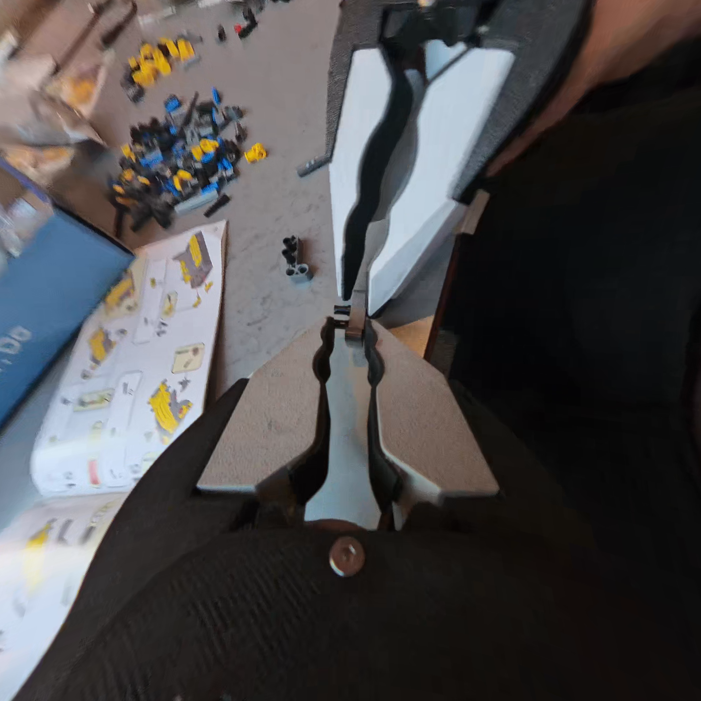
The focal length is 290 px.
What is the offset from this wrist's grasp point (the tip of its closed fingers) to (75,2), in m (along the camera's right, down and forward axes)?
(-0.450, -0.555, 0.330)

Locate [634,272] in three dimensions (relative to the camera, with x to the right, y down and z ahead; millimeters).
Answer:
(204, -56, 212)

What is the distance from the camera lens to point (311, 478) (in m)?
0.072

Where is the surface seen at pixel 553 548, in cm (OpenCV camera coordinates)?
(3.7, 3.7, 5.4)

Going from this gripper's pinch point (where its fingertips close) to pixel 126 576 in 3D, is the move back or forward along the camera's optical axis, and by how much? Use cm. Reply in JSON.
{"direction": "back", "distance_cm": 10.2}

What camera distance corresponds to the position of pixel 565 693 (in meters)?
0.037

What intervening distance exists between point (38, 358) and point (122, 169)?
191 millimetres

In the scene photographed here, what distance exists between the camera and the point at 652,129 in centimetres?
22.0

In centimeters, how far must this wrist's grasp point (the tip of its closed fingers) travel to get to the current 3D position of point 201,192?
18.1

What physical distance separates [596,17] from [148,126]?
1.147ft

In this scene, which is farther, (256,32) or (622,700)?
(256,32)

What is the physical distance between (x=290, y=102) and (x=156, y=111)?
16.6cm

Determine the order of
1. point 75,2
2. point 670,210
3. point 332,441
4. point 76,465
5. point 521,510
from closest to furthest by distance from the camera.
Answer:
1. point 521,510
2. point 332,441
3. point 76,465
4. point 670,210
5. point 75,2

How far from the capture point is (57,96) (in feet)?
1.270

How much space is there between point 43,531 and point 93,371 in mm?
95

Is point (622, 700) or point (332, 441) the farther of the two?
point (332, 441)

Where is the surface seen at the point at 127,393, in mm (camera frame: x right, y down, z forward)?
(-142, 27, 187)

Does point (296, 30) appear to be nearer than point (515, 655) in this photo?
No

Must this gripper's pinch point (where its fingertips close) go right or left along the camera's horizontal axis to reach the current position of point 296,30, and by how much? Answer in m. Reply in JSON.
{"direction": "left", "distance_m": 0.050}

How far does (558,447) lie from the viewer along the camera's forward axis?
21.8cm

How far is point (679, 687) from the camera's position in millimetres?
153

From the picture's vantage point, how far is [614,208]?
22.1cm

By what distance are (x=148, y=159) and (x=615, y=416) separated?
438 mm

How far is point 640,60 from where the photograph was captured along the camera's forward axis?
4.35 inches

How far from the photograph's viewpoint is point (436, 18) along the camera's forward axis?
101 mm

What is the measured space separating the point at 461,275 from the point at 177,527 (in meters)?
0.324

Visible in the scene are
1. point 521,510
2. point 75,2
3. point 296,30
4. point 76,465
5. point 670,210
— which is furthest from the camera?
point 75,2
